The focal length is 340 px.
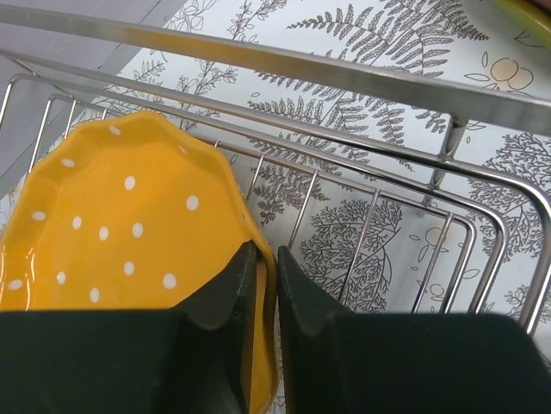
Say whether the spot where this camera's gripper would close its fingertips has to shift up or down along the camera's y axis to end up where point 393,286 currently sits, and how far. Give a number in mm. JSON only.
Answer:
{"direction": "down", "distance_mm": 20}

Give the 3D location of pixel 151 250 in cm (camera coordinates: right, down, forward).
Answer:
(-6.1, 2.1, 17.6)

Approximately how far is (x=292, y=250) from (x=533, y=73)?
138 mm

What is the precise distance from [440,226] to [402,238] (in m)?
0.018

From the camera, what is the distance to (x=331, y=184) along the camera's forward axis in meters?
0.179

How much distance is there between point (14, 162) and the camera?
0.860ft

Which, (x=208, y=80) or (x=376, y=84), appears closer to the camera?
(x=376, y=84)

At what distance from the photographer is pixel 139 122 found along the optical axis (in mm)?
165

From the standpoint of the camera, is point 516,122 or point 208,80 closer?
point 516,122

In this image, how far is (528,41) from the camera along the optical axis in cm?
14.8

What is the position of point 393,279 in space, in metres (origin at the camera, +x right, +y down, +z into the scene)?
(0.063, 0.035, 0.169)

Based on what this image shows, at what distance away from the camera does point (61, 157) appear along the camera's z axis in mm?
186

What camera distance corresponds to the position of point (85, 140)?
18.1 cm

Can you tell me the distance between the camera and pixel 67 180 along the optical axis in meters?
0.196

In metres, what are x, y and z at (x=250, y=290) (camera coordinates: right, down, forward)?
(-0.006, 0.024, 0.104)

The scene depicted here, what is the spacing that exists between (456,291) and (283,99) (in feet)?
0.433

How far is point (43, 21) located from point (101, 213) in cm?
9.9

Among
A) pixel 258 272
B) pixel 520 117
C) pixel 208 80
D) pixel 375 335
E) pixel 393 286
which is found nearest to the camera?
pixel 375 335

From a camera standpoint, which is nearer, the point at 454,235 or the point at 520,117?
the point at 520,117

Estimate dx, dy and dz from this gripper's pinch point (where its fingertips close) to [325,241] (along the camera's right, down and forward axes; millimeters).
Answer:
(32, -1, 31)

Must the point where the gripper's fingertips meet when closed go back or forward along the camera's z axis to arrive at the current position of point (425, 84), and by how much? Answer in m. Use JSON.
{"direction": "back", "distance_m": 0.086}

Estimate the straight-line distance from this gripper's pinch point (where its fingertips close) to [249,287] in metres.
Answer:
0.046

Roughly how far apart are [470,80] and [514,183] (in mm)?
95

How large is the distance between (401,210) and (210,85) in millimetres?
131

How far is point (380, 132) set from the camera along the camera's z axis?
17.0 centimetres

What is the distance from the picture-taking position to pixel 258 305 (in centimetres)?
14.4

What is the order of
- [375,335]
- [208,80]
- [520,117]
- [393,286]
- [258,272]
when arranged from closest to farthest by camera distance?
[375,335]
[520,117]
[258,272]
[393,286]
[208,80]
